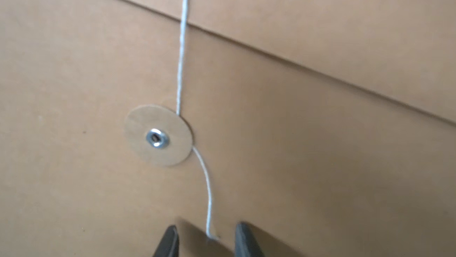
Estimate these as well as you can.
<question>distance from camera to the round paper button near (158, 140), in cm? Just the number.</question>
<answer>8.2</answer>
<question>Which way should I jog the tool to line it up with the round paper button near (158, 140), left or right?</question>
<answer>left</answer>
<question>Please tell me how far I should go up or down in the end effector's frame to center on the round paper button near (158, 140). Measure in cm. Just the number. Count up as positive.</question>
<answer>+4.0</answer>
